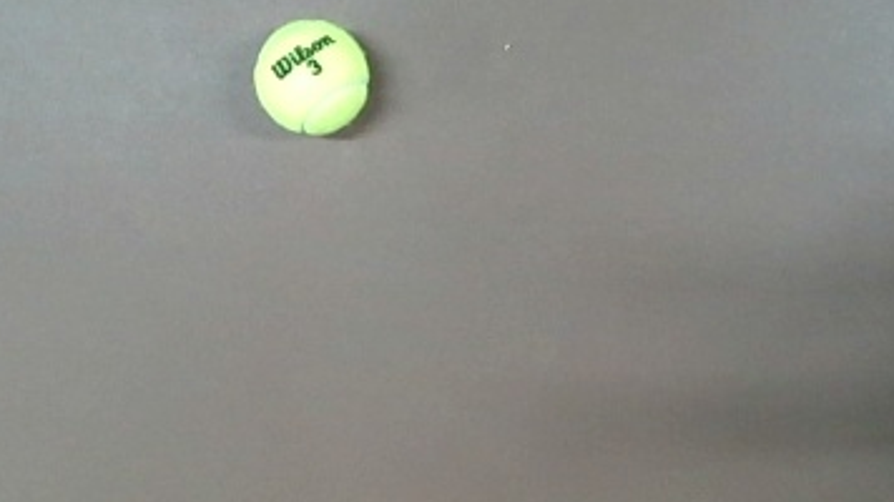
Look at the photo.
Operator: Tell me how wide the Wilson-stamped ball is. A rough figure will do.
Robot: To grasp the Wilson-stamped ball, the gripper must open about 3 in.
